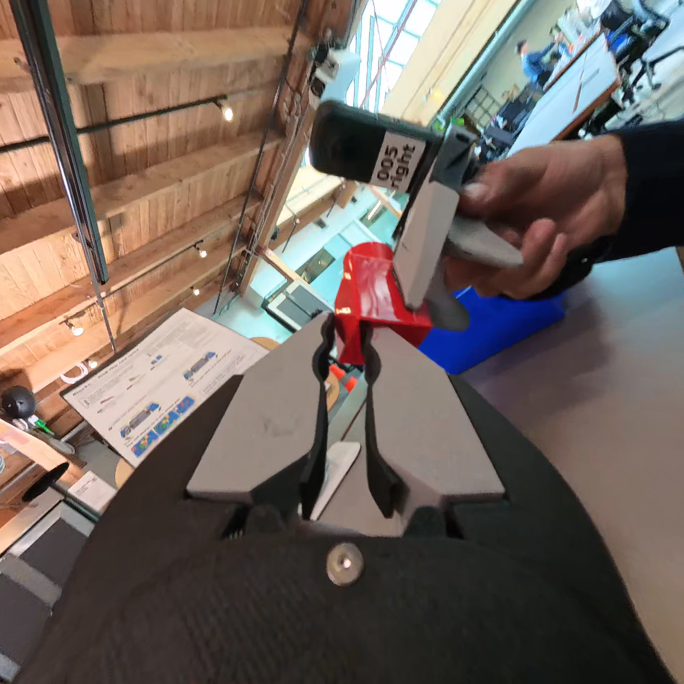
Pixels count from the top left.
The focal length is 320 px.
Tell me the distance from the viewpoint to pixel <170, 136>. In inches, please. 135.4 in
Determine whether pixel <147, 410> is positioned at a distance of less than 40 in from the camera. yes
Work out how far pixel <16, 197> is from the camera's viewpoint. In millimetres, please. 2621 mm
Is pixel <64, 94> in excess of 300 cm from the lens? no
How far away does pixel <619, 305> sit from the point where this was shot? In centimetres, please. 30.3 cm
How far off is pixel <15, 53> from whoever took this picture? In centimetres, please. 194.0 cm
